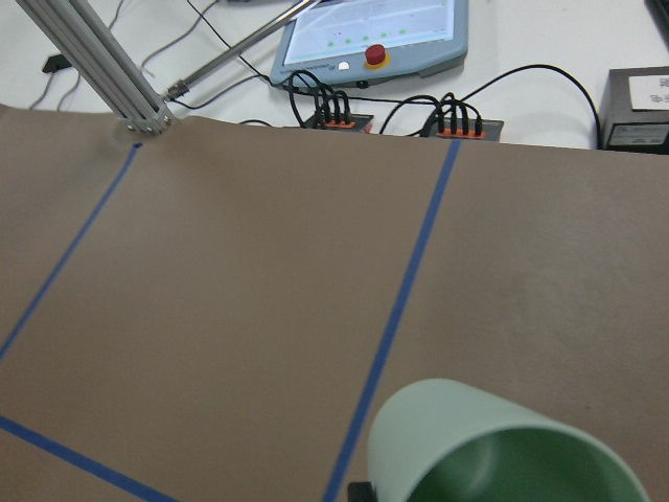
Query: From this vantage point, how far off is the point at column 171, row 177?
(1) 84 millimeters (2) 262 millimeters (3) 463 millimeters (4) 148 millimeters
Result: (3) 463 millimeters
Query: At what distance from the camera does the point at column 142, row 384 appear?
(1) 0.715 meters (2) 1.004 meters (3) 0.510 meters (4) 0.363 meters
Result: (4) 0.363 meters
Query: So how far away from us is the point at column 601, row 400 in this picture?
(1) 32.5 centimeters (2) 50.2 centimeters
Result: (1) 32.5 centimeters
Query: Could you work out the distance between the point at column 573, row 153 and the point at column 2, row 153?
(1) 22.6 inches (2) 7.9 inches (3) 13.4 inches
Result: (1) 22.6 inches
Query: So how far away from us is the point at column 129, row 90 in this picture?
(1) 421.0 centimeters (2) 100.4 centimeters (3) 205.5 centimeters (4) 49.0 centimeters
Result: (4) 49.0 centimeters
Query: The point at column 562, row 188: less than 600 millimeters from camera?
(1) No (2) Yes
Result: (2) Yes
